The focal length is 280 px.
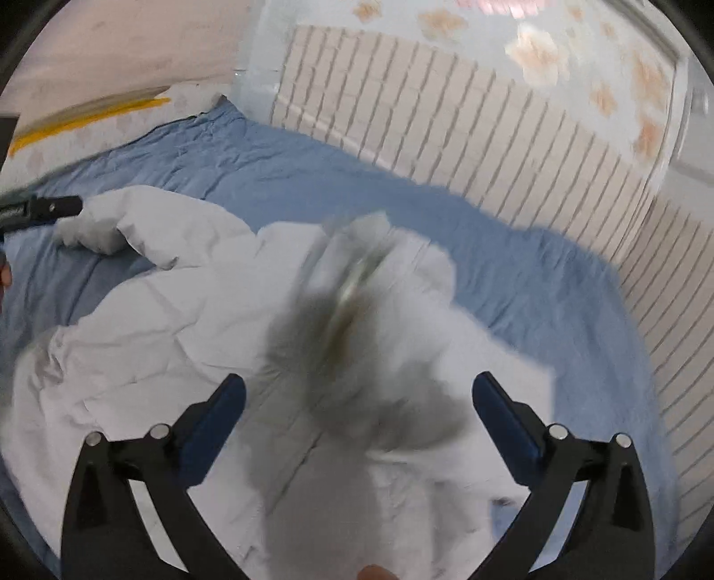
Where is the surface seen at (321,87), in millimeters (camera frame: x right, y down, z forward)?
(-168, -922, 959)

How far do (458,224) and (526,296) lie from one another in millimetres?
307

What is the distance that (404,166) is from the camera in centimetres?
105.3

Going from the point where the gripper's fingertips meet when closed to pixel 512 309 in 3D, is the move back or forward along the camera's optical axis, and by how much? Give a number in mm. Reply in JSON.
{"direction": "forward", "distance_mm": 428}

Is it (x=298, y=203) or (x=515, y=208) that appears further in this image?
(x=515, y=208)

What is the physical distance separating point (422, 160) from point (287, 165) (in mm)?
578

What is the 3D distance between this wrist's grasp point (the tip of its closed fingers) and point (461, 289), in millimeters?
480

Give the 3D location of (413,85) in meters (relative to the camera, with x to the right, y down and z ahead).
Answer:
(0.214, -0.840, 0.851)

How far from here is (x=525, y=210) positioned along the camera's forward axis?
0.969 meters

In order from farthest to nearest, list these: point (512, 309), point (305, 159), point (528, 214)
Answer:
point (528, 214)
point (305, 159)
point (512, 309)

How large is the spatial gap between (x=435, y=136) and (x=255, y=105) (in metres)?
0.898

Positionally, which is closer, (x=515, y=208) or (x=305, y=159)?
(x=305, y=159)

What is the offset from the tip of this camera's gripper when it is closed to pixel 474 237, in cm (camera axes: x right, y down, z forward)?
(34.1, -21.3, 63.5)

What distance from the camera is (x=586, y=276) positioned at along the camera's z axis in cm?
75.3

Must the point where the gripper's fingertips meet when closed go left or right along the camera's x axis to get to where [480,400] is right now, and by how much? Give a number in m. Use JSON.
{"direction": "right", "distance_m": 0.049}

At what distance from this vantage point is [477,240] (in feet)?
2.474

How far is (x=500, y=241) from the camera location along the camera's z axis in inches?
31.73

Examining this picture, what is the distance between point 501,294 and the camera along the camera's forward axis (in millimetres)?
591

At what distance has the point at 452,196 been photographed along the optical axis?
3.155ft

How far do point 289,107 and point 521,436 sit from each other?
1.402 meters

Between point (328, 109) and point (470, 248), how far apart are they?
87.1cm

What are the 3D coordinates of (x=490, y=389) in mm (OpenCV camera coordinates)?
(50, 36, 94)

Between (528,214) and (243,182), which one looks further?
(528,214)

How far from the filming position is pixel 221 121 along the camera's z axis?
917 mm

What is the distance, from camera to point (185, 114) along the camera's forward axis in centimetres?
81.7

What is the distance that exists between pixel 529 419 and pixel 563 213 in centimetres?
122.7

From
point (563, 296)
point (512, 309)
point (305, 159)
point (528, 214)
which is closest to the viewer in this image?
point (512, 309)
